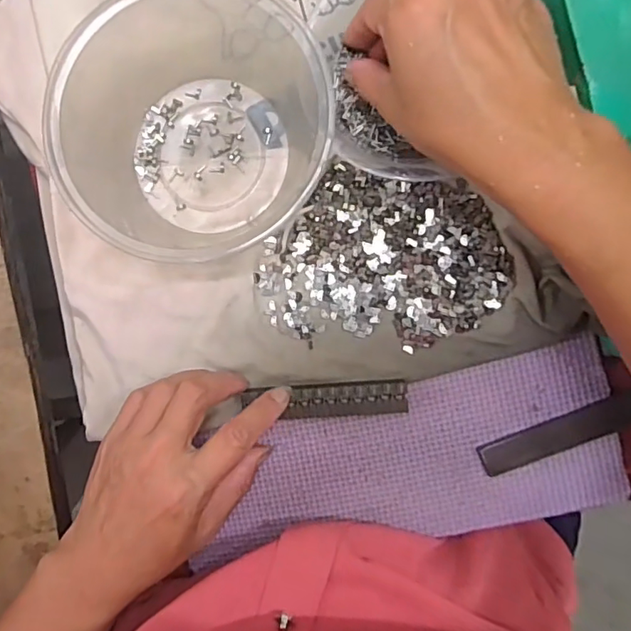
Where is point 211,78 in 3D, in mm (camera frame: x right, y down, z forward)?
(-67, -152, 320)

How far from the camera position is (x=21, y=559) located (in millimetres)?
310

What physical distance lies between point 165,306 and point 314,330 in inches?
3.70

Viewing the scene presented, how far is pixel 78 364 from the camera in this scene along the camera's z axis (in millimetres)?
331

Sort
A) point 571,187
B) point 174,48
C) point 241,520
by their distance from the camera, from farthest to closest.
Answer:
point 241,520 > point 174,48 > point 571,187

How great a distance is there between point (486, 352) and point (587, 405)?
0.066 metres

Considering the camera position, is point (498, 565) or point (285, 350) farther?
point (498, 565)

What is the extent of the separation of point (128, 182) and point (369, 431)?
0.709ft

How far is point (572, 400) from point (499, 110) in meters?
0.195

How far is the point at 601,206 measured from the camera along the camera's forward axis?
0.220 m

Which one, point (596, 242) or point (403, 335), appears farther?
point (403, 335)

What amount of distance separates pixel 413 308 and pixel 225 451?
0.137 m

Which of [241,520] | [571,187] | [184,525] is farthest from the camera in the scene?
[241,520]

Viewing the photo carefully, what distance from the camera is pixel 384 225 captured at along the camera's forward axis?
317mm

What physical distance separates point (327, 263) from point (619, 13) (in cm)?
18.9

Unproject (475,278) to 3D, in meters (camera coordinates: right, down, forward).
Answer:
(0.089, -0.023, 0.323)

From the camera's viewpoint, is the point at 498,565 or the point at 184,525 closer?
the point at 184,525

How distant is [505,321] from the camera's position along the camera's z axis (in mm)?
331

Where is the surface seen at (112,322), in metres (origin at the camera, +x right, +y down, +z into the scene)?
(-0.129, 0.004, 0.321)

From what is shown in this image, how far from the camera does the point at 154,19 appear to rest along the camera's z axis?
282mm

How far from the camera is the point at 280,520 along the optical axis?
0.346 m

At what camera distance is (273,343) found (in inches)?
12.95

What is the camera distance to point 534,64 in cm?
22.4
